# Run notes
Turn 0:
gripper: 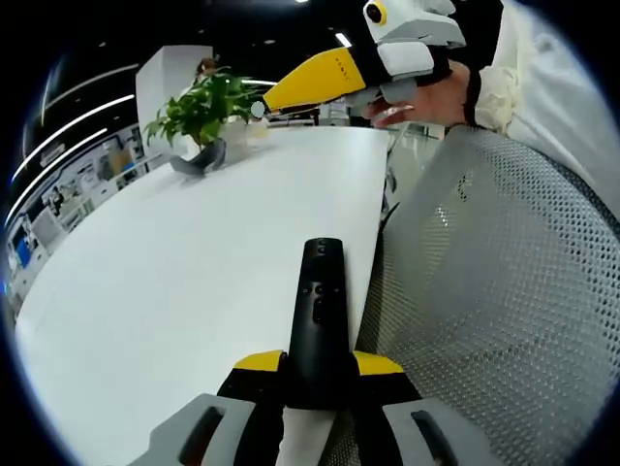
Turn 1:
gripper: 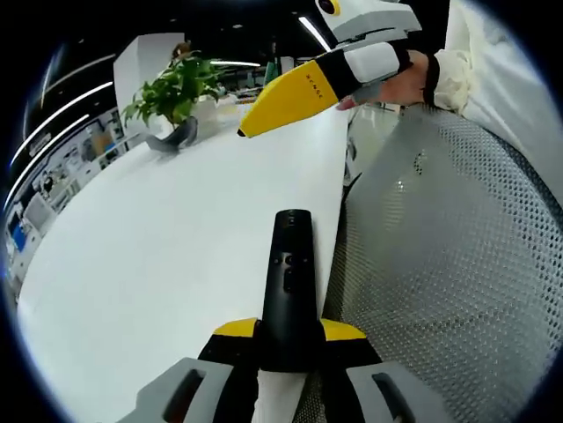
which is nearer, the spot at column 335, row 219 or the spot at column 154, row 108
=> Comparing the spot at column 335, row 219 with the spot at column 154, row 108, the nearer to the camera is the spot at column 335, row 219.
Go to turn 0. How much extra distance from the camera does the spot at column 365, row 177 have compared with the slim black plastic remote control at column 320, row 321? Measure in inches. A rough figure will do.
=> The front-to-back separation from the slim black plastic remote control at column 320, row 321 back to the spot at column 365, row 177 is 10 inches.
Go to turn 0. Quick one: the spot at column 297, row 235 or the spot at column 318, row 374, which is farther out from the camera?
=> Of the spot at column 318, row 374 and the spot at column 297, row 235, the more distant from the viewpoint is the spot at column 297, row 235.
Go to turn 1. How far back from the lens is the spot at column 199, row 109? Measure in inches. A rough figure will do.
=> The distance between the camera and the spot at column 199, row 109 comes out to 18 inches.
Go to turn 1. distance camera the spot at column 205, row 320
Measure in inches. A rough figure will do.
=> The photo places the spot at column 205, row 320 at a depth of 5 inches.
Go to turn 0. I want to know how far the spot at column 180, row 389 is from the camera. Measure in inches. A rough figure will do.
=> Seen from the camera, the spot at column 180, row 389 lies at a depth of 4 inches.
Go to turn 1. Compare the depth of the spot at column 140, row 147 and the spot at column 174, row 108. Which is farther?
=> Of the two, the spot at column 140, row 147 and the spot at column 174, row 108, the farther is the spot at column 140, row 147.
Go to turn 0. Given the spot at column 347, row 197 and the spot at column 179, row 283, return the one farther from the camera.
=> Depth comparison of the spot at column 347, row 197 and the spot at column 179, row 283: the farther is the spot at column 347, row 197.
